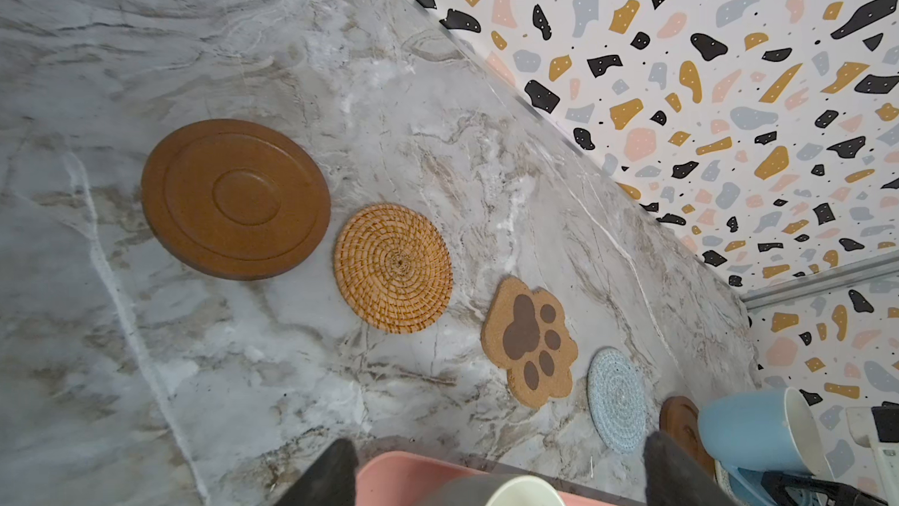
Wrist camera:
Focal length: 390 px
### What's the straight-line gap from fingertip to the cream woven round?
The cream woven round lies roughly 9.8 in from the fingertips.

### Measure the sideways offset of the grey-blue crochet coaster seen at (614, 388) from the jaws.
With respect to the gripper tips, the lateral displacement of the grey-blue crochet coaster is 5.5 in to the right.

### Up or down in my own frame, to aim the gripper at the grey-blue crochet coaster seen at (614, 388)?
In gripper coordinates, pointing straight at the grey-blue crochet coaster seen at (614, 388) requires the gripper to move down.

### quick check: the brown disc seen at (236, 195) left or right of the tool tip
Aligning the TCP with the brown disc seen at (236, 195) requires a shift to the left.

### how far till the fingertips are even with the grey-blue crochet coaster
Moving straight along its axis, the tool tip reaches the level of the grey-blue crochet coaster after 10.5 in.

